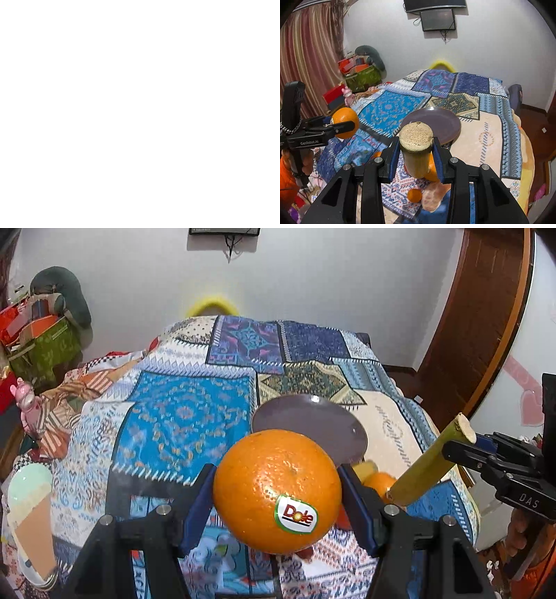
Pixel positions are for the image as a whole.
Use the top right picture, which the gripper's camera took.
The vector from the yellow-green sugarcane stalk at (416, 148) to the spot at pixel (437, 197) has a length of 164 millimetres.
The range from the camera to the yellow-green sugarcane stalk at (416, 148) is 102 millimetres.
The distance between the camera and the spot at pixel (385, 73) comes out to 1634 millimetres.
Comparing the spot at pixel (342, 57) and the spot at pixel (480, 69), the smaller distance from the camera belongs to the spot at pixel (480, 69).
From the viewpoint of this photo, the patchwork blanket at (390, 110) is 442 millimetres away.
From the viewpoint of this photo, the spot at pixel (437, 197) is 170 millimetres away.
